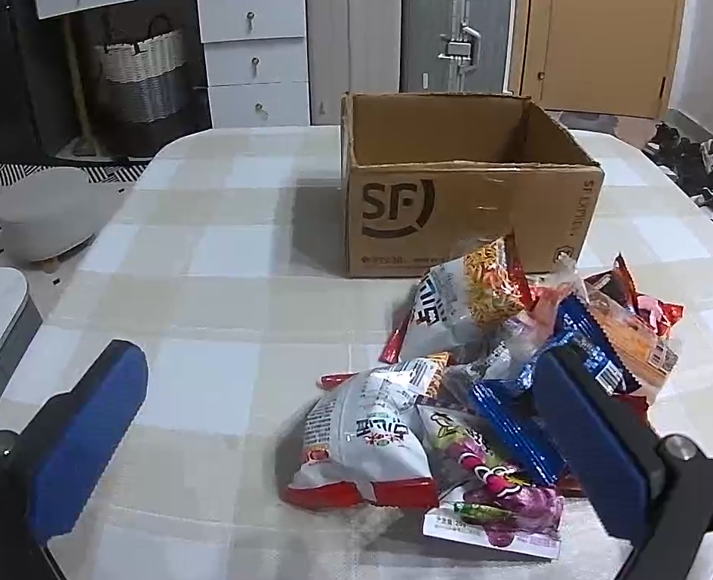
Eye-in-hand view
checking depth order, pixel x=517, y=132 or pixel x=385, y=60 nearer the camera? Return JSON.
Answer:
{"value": "pixel x=517, y=132"}
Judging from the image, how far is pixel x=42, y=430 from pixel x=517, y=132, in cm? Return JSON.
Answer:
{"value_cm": 55.0}
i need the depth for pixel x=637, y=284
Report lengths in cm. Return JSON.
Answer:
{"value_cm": 38.9}
